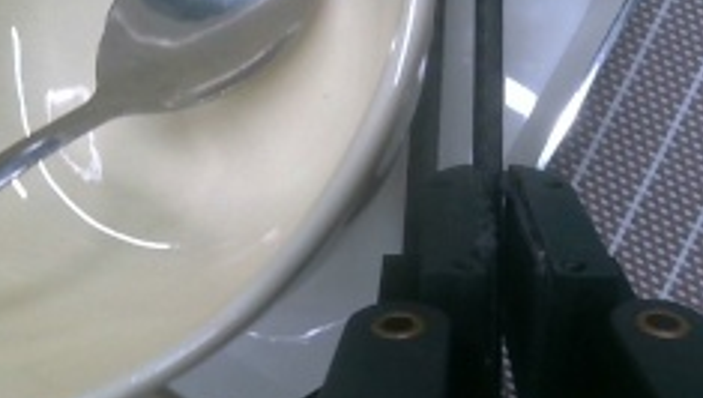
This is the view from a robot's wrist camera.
Looking at the spot at pixel (67, 372) and the spot at pixel (333, 139), the one further back is the spot at pixel (333, 139).
The spot at pixel (291, 366) appears at a camera distance of 14.1 cm.
Seen from the camera, the spot at pixel (366, 381) lies at a depth of 6.2 cm.
The distance between the lens and the spot at pixel (674, 166) is 12.9 cm.
The camera is separated from the spot at pixel (273, 34) by 12.4 cm.
Looking through the camera, the spot at pixel (522, 315) is about 8.1 cm away.
The Euclidean distance from the spot at pixel (522, 315) to the spot at pixel (674, 166) measures 7.0 cm.
